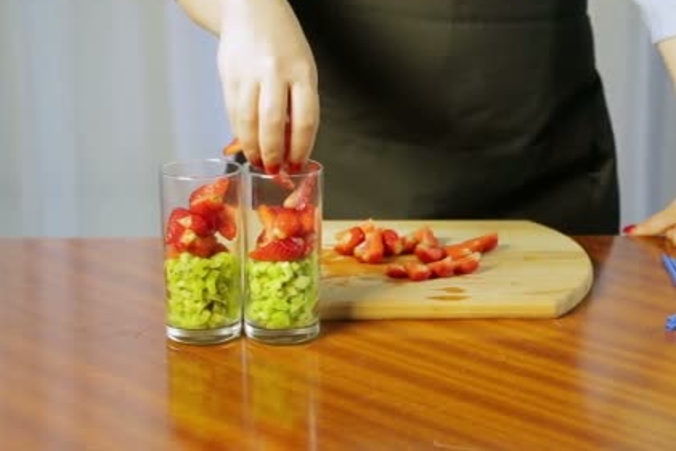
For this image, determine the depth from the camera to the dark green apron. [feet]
7.2 feet.
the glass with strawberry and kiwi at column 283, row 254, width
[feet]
0.2 feet.
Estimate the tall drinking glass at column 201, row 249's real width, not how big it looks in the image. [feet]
0.2 feet.
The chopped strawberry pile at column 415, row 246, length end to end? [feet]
0.5 feet.
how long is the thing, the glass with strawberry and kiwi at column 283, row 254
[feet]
0.4 feet.
